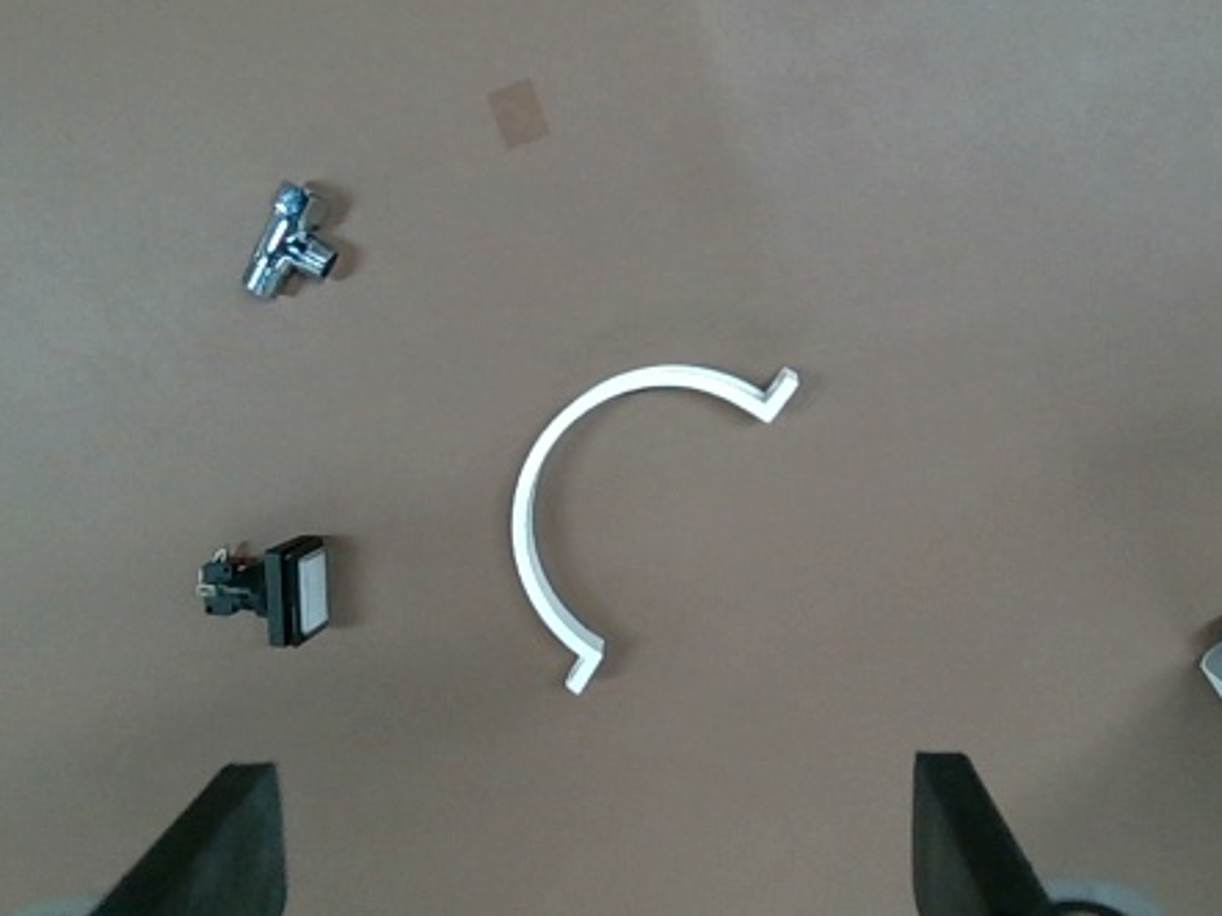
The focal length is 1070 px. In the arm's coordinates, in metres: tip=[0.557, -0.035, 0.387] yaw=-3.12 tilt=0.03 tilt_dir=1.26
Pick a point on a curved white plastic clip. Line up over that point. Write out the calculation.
Curved white plastic clip: at (666, 376)
Spot straight below the gripper: (659, 408)
Error right in the picture ≈ 0.004 m
Error up in the picture ≈ 0.019 m
Picture right, in the arm's axes = (cos(yaw), sin(yaw)) = (cos(-3.12), sin(-3.12)) = (-1.000, -0.022)
Picture up, in the arm's axes = (-sin(yaw), cos(yaw)) = (0.022, -1.000)
Move = error right × picture right + error up × picture up = 0.004 × (-1.000, -0.022) + 0.019 × (0.022, -1.000) = (-0.004, -0.019) m
Target = tip + move = (0.557, -0.035) + (-0.004, -0.019) = (0.553, -0.054) m
Length of the move = √((-0.004)² + (-0.019)²) = 0.019 m
Lined up to begin with (within 0.02 m)? 0.019 < 0.02, so yes
